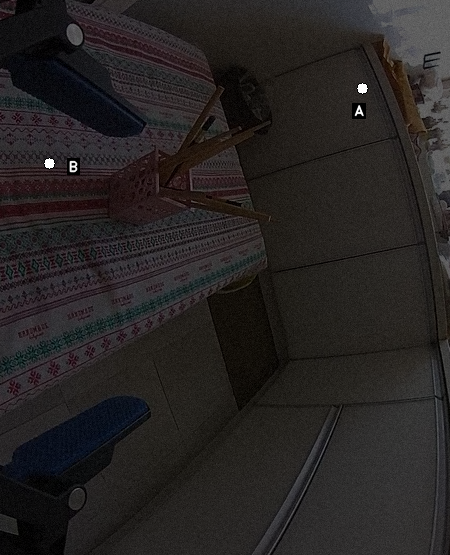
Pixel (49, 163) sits 362 millimeters from the camera.
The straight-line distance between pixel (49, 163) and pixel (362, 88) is 1150 millimeters.
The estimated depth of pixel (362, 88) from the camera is 1010 millimeters.
